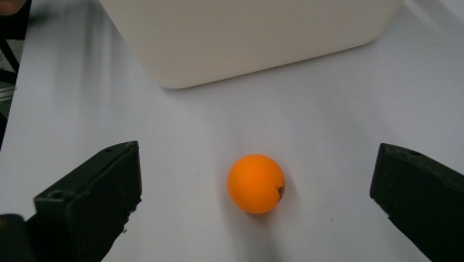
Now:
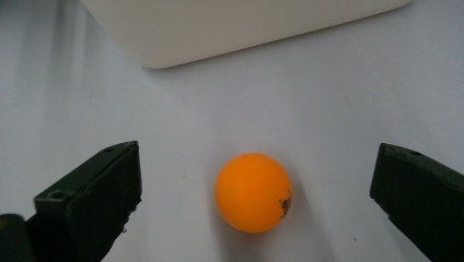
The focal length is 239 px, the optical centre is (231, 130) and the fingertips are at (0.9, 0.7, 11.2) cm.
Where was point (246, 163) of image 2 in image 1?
[251, 161]
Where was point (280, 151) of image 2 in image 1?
[276, 154]
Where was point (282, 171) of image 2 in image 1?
[278, 167]
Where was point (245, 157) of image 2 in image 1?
[250, 157]
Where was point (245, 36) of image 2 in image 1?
[247, 63]
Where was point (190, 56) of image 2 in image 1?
[203, 79]
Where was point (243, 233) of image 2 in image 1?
[249, 214]
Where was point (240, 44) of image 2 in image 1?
[243, 69]
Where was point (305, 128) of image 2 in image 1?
[297, 135]
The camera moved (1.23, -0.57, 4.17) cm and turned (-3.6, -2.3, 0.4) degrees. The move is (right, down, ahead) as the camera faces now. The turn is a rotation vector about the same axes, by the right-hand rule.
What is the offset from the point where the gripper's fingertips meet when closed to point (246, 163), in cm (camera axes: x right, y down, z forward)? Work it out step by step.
Match in image 1: (251, 161)
Lens distortion: small
With the camera's turn undone = (251, 161) rotated by (3.6, 2.3, -0.4) degrees = (261, 146)
Parallax in y = 146 - 163 = -17 px
Pixels from centre = 146 - 130 = 16 px
Depth = (focal length * move down - pixels from centre * move ahead) / parallax = (239 * (-0.57) - 16 * 4.17) / (-17) = (-136.23 - 66.72) / (-17) = -202.95 / (-17) = 11.9 cm
Right of the camera = (x - centre x) * depth / focal length = (246 - 231) * 11.9 / 239 = 0.7 cm
Down from the camera = (y - centre y) * depth / focal length = (163 - 130) * 11.9 / 239 = 1.6 cm
Offset = (right, down, depth) - fingertips = (0.7, 1.6, 11.9) - (0.9, 0.7, 11.2) = (-0.2, 0.9, 0.7) cm
Between the fingers? maybe
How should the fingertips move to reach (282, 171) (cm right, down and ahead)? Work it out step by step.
Match in image 1: (278, 167)
Lens distortion: small
With the camera's turn undone = (278, 167) rotated by (3.6, 2.3, -0.4) degrees = (288, 152)
Parallax in y = 152 - 171 = -19 px
Pixels from centre = 152 - 130 = 22 px
Depth = (focal length * move down - pixels from centre * move ahead) / parallax = (239 * (-0.57) - 22 * 4.17) / (-19) = (-136.23 - 91.74) / (-19) = -227.97 / (-19) = 12.0 cm
Right of the camera = (x - centre x) * depth / focal length = (282 - 231) * 12.0 / 239 = 2.6 cm
Down from the camera = (y - centre y) * depth / focal length = (171 - 130) * 12.0 / 239 = 2.1 cm
Offset = (right, down, depth) - fingertips = (2.6, 2.1, 12.0) - (0.9, 0.7, 11.2) = (1.7, 1.4, 0.8) cm
Between the fingers? maybe
